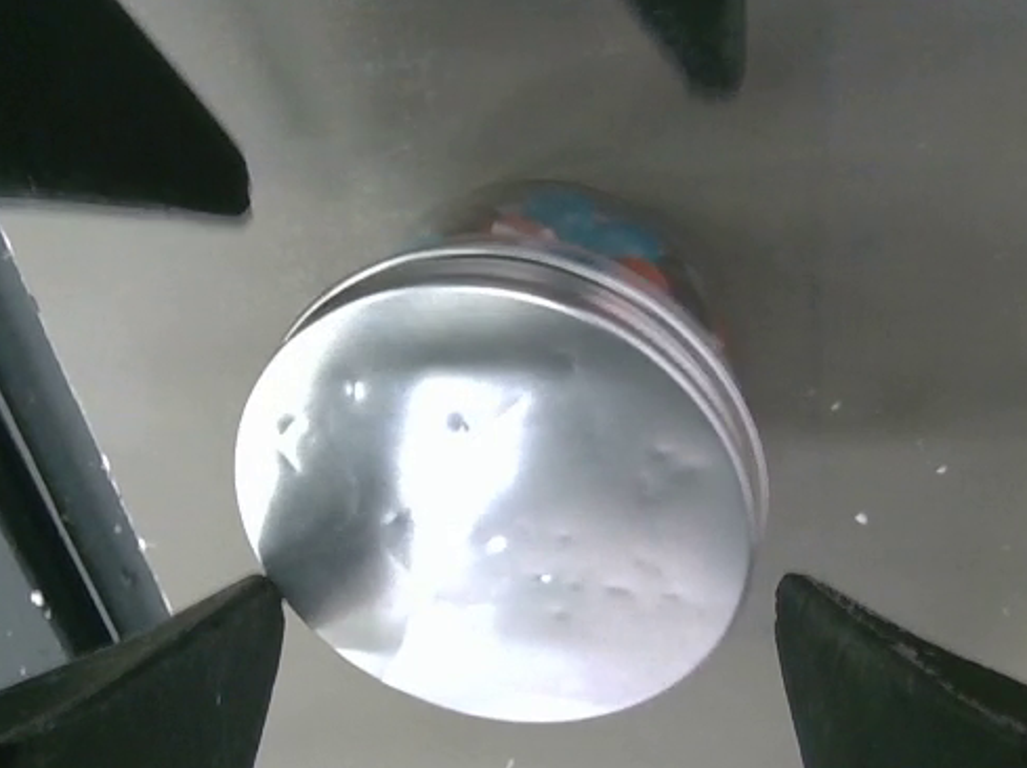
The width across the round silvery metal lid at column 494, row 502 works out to 7.8 centimeters.
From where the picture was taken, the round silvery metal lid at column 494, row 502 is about 12.3 centimeters away.
